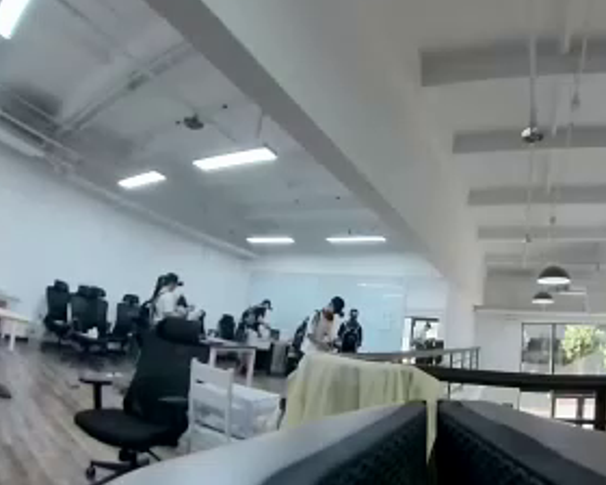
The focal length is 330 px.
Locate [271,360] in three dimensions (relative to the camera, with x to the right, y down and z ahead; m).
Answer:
(-0.718, 2.399, 6.813)

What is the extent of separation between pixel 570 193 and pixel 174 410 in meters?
5.704

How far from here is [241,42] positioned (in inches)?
49.96

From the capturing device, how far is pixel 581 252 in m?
4.705

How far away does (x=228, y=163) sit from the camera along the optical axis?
3.960 meters

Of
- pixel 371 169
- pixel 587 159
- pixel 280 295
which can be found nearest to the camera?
pixel 371 169

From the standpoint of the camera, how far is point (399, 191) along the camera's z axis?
264.6cm

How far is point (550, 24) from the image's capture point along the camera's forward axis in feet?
6.061

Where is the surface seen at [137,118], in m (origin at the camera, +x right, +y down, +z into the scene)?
(-2.528, -1.776, 4.860)

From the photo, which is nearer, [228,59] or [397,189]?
[228,59]

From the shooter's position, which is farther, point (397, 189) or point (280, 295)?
point (280, 295)

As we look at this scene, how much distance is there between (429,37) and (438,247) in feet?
7.698

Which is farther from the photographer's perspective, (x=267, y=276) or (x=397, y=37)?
(x=267, y=276)

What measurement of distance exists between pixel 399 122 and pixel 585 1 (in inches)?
72.45

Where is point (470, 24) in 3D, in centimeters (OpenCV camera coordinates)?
(127.1, -188.9, 220.4)

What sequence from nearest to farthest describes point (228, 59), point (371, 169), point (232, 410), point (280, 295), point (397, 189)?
point (228, 59), point (232, 410), point (371, 169), point (397, 189), point (280, 295)

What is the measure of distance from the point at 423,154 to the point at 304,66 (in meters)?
1.951

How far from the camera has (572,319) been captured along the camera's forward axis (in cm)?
462.3

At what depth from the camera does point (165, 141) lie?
215.67 inches

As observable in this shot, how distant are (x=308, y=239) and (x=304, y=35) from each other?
18.181 feet

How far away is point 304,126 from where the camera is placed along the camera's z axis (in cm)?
174.5

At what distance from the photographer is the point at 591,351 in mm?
4319

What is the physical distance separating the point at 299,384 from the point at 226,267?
6691 millimetres
